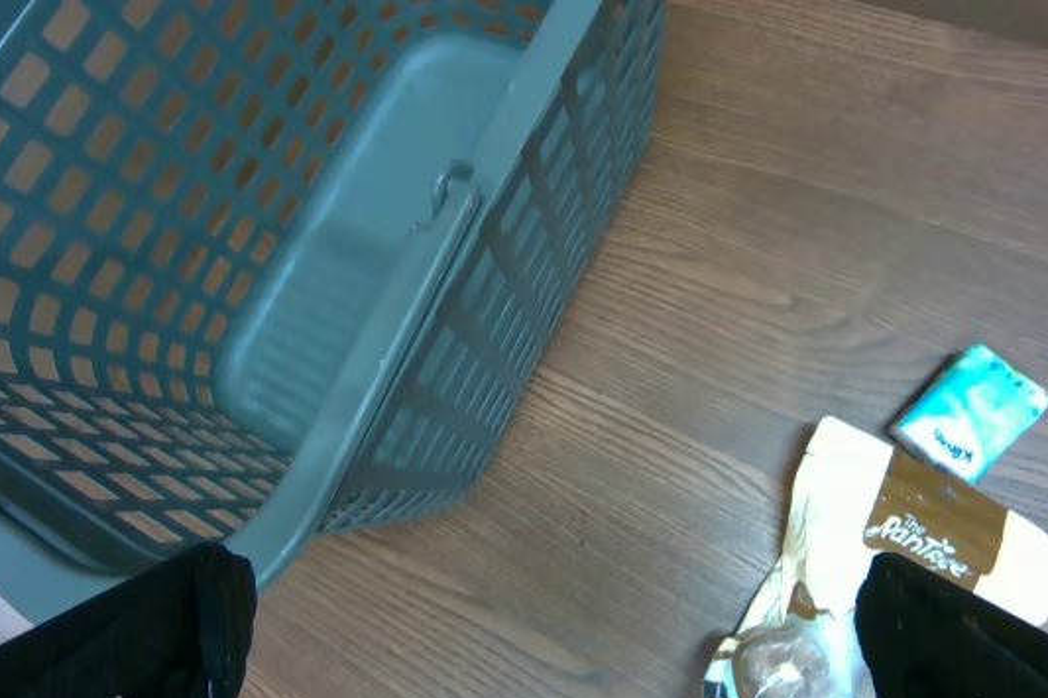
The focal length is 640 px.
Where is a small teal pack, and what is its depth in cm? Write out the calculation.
Location: (982, 404)
Edge pixels: (927, 460), (1013, 371)
Apparent size = sqrt((1013 - 927)^2 + (460 - 371)^2) = 124 px
True size ≈ 7.5 cm
Distance from the camera = focal length * true size / apparent size = 640 * 7.5 / 124 = 38.7 cm
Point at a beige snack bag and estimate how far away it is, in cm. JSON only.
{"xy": [875, 504], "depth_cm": 35.8}
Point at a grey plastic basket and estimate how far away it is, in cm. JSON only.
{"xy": [268, 197], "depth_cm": 47.2}
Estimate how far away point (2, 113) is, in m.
0.316
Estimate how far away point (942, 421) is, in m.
0.378
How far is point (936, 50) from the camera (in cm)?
47.9
